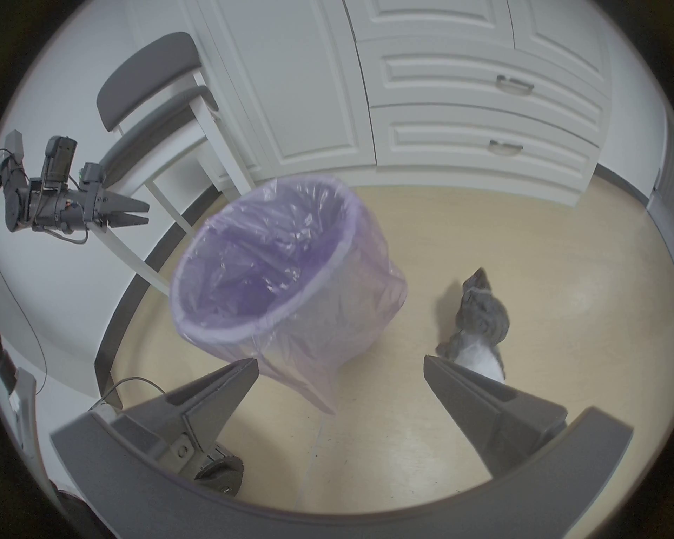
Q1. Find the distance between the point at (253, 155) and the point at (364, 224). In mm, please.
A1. 706

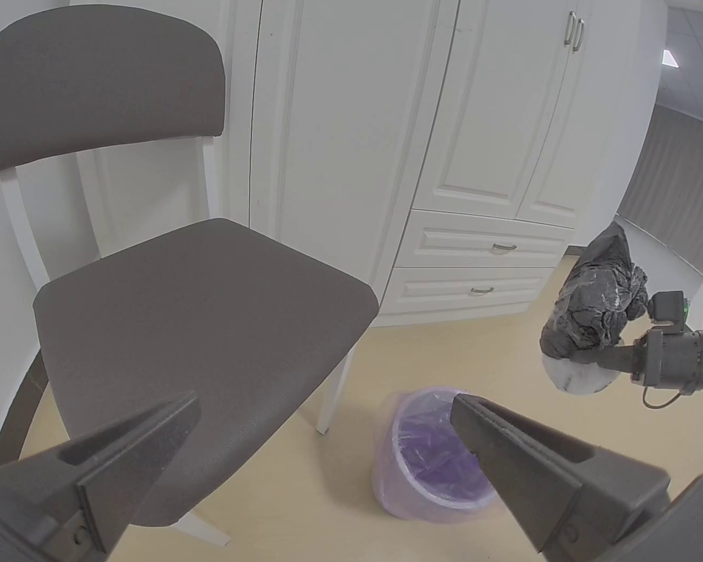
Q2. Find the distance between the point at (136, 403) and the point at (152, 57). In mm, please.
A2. 449

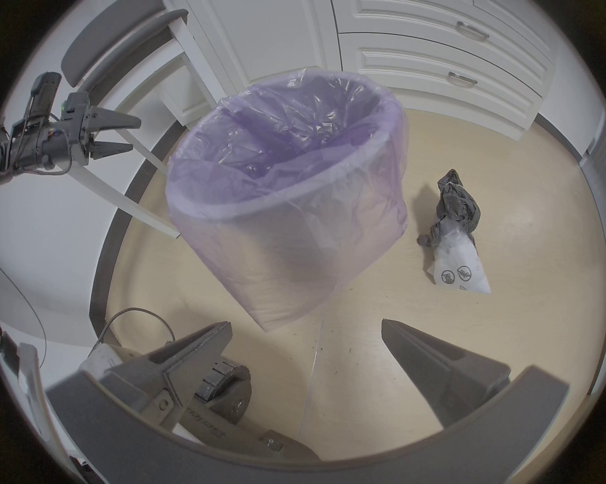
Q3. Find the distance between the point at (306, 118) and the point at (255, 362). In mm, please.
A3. 416

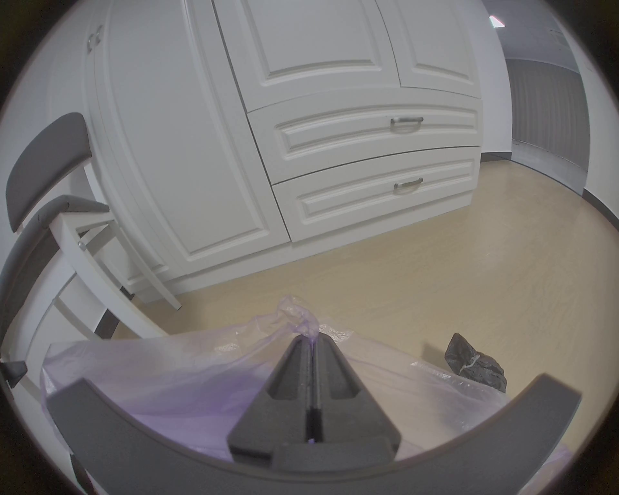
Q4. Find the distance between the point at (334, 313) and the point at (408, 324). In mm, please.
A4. 167

